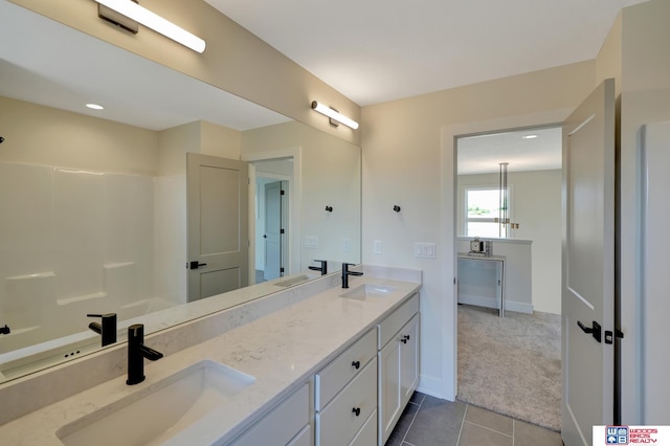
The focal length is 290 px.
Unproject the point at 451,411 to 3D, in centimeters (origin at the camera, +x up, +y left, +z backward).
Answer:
(-140, -87, -213)

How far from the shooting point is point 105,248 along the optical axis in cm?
106

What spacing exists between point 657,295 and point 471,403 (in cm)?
153

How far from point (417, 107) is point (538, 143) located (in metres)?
2.66

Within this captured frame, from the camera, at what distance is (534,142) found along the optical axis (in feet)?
12.8

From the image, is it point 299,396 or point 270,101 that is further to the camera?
point 270,101

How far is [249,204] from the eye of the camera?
1.66 meters

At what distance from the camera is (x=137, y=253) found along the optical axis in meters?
1.15

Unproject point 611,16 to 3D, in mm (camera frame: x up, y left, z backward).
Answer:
(1008, -1350, -1400)

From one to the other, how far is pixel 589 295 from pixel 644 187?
0.54m

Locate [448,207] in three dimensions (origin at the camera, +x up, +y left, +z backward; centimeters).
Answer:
(12, -88, -223)

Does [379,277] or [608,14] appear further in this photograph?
[379,277]

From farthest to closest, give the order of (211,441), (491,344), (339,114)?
1. (491,344)
2. (339,114)
3. (211,441)

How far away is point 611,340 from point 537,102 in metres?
1.52

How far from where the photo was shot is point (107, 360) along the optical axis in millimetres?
982

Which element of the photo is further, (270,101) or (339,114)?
(339,114)

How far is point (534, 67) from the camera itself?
1.90m

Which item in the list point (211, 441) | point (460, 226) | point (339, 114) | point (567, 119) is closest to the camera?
point (211, 441)

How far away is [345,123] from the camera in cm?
232

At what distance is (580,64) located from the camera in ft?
5.94

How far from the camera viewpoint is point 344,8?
139cm

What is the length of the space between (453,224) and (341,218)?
2.97 feet

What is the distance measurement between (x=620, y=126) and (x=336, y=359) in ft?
5.45
